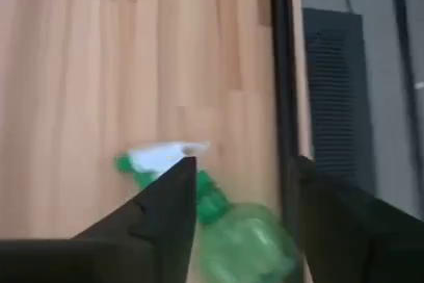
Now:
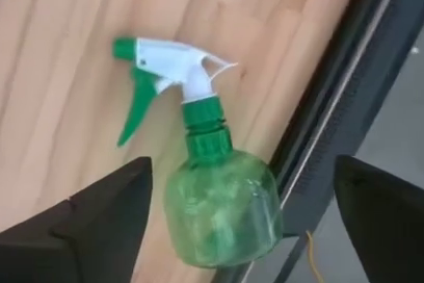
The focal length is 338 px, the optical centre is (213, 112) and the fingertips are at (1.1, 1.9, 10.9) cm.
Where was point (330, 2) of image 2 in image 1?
[261, 73]
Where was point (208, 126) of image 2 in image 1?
[202, 191]
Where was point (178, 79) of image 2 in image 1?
[168, 168]
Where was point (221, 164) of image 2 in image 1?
[224, 215]
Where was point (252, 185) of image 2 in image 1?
[252, 223]
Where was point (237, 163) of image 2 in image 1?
[234, 212]
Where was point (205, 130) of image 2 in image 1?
[201, 195]
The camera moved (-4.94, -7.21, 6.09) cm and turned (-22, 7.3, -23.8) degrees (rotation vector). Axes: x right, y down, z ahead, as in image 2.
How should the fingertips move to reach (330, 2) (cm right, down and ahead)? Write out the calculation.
Same point in image 1: (261, 73)
Lens distortion: small
With the camera's turn undone = (261, 73) rotated by (22, -7.3, 23.8) degrees = (263, -49)
Parallax in x = 263 − 330 = -67 px
Pixels from centre = 263 − 213 = 50 px
Depth = (focal length × move right − pixels from centre × move ahead) ÷ parallax = (338 × (-4.94) − 50 × 6.09) ÷ (-67) = (-1669.72 − 304.5) ÷ (-67) = -1974.22 ÷ (-67) = 29.5 cm
Right of the camera = (x − centre x) × depth ÷ focal length = (330 − 213) × 29.5 ÷ 338 = 10.2 cm
Down from the camera = (y − centre y) × depth ÷ focal length = (2 − 112) × 29.5 ÷ 338 = -9.6 cm
Offset = (right, down, depth) − fingertips = (10.2, -9.6, 29.5) − (1.1, 1.9, 10.9) = (9.1, -11.5, 18.6) cm
If I closed now, would that point be between the fingertips? no
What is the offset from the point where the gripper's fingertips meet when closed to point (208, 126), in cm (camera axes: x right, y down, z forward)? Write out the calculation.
Same point in image 1: (202, 191)
Lens distortion: small
With the camera's turn undone = (202, 191) rotated by (22, -7.3, 23.8) degrees = (155, 43)
Parallax in y = 43 − 126 = -83 px
Pixels from centre = 43 − 112 = -69 px
Depth = (focal length × move down − pixels from centre × move ahead) ÷ parallax = (338 × (-7.21) − (-69) × 6.09) ÷ (-83) = (-2436.98 − (-420.21)) ÷ (-83) = -2016.77 ÷ (-83) = 24.3 cm
Right of the camera = (x − centre x) × depth ÷ focal length = (208 − 213) × 24.3 ÷ 338 = -0.4 cm
Down from the camera = (y − centre y) × depth ÷ focal length = (126 − 112) × 24.3 ÷ 338 = 1.0 cm
Offset = (right, down, depth) − fingertips = (-0.4, 1.0, 24.3) − (1.1, 1.9, 10.9) = (-1.5, -0.9, 13.4) cm
If I closed now, would that point be between the fingertips? no
